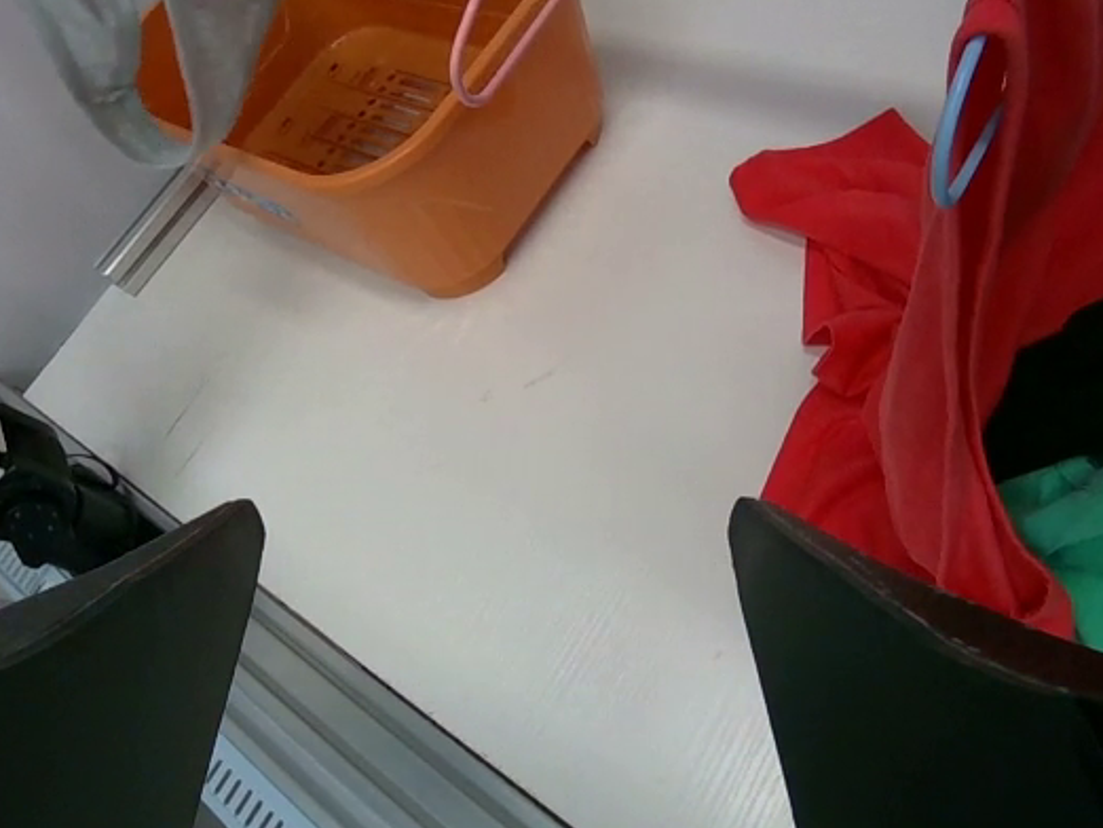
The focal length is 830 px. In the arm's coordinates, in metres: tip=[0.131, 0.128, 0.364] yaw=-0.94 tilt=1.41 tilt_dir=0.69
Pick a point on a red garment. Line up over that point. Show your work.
Red garment: at (926, 298)
Spot straight below the gripper: (728, 763)
Gap right in the image ≈ 0.105 m
Gap up in the image ≈ 0.105 m
Image right, in the arm's axes = (cos(yaw), sin(yaw)) = (cos(-0.94), sin(-0.94)) = (0.590, -0.808)
Image up, in the arm's axes = (-sin(yaw), cos(yaw)) = (0.808, 0.590)
Move = gap right * image right + gap up * image up = 0.105 * (0.590, -0.808) + 0.105 * (0.808, 0.590) = (0.147, -0.023) m
Target = tip + move = (0.131, 0.128) + (0.147, -0.023) = (0.278, 0.105) m
Length of the move = sqrt(0.147^2 + (-0.023)^2) = 0.149 m
Lined up already (within 0.02 m)? 0.149 >= 0.02, so no
